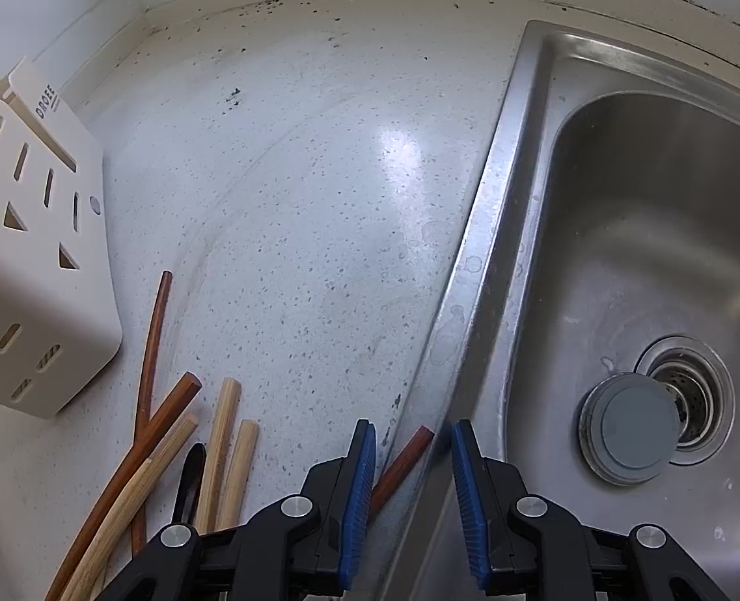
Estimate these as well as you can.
**How far does the camera sit from pixel (570, 255)? Use centimeters.**
approximately 27.9cm

**Give the depth of pixel (339, 279) relative to the camera. Use centimeters.**
approximately 15.5cm

**Say whether pixel (75, 325) is located less than 30cm from the camera that shot this. True or false?**
true

**Quick one: depth of pixel (263, 362)? Use centimeters.**
approximately 14.6cm

**How far does pixel (672, 475) lie from the point of view of this shot? Use centimeters.**
approximately 21.8cm

**Need depth of pixel (126, 166) from the camera. Use centimeters.**
approximately 23.5cm

**Please give distance of pixel (672, 475) from pixel (75, 325). Use centimeters.**
approximately 38.2cm

